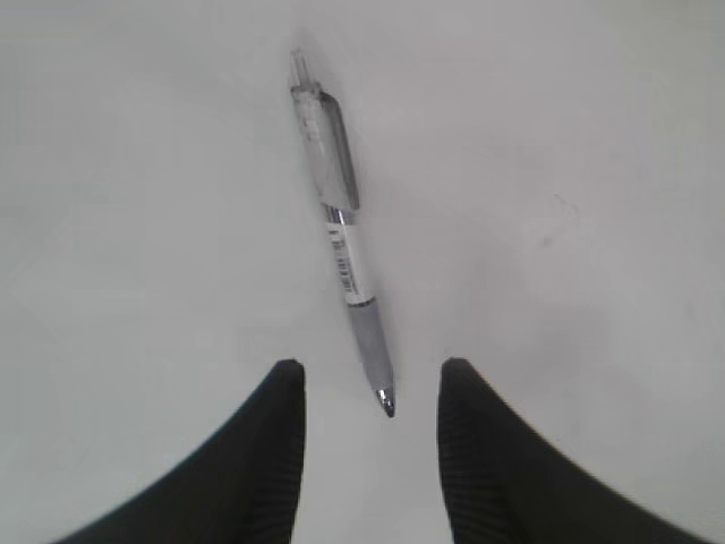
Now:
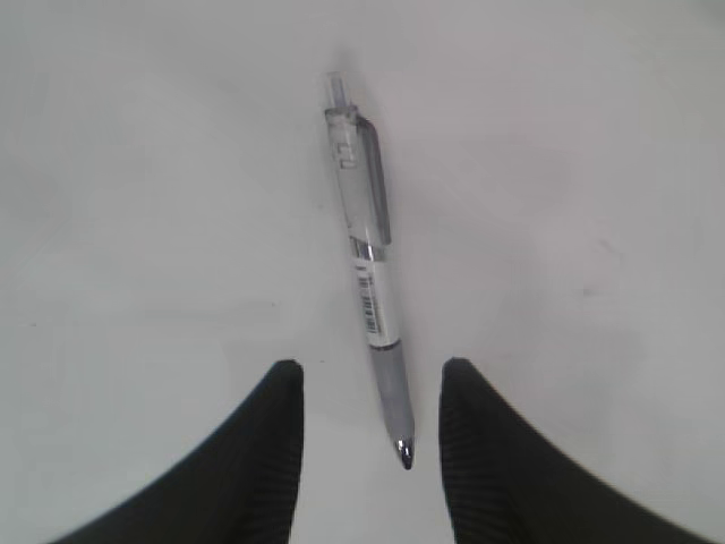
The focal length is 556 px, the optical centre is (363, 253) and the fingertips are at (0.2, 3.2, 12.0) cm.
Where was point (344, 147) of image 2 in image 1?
[310, 121]
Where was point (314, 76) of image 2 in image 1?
[282, 66]
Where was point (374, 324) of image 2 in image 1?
[349, 283]
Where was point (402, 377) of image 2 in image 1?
[379, 332]
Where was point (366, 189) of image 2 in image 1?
[333, 158]
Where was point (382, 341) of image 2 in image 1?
[357, 299]
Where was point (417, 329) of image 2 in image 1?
[394, 296]
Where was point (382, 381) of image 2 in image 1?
[360, 335]
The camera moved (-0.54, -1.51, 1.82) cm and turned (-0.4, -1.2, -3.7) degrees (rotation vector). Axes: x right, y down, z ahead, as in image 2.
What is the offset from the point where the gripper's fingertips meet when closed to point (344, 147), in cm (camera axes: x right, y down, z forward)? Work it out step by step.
Same point in image 1: (310, 121)
Lens distortion: small
With the camera's turn undone = (310, 121) rotated by (0.4, 1.2, 3.7) degrees = (330, 114)
Parallax in y = 114 - 147 = -33 px
Pixels from centre = 114 - 253 = -139 px
Depth = (focal length * move down - pixels from centre * move ahead) / parallax = (556 * (-1.51) - (-139) * 1.82) / (-33) = (-839.56 - (-252.98)) / (-33) = -586.58 / (-33) = 17.8 cm
Right of the camera = (x - centre x) * depth / focal length = (344 - 363) * 17.8 / 556 = -0.6 cm
Down from the camera = (y - centre y) * depth / focal length = (147 - 253) * 17.8 / 556 = -3.4 cm
Offset = (right, down, depth) - fingertips = (-0.6, -3.4, 17.8) - (0.2, 3.2, 12.0) = (-0.8, -6.6, 5.8) cm
Between the fingers? no
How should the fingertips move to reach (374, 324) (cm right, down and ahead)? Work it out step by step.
Same point in image 1: (349, 283)
Lens distortion: small
With the camera's turn undone = (349, 283) rotated by (0.4, 1.2, 3.7) degrees = (359, 279)
Parallax in y = 279 - 324 = -45 px
Pixels from centre = 279 - 253 = 26 px
Depth = (focal length * move down - pixels from centre * move ahead) / parallax = (556 * (-1.51) - 26 * 1.82) / (-45) = (-839.56 - 47.32) / (-45) = -886.88 / (-45) = 19.7 cm
Right of the camera = (x - centre x) * depth / focal length = (374 - 363) * 19.7 / 556 = 0.4 cm
Down from the camera = (y - centre y) * depth / focal length = (324 - 253) * 19.7 / 556 = 2.5 cm
Offset = (right, down, depth) - fingertips = (0.4, 2.5, 19.7) - (0.2, 3.2, 12.0) = (0.2, -0.7, 7.7) cm
Between the fingers? no
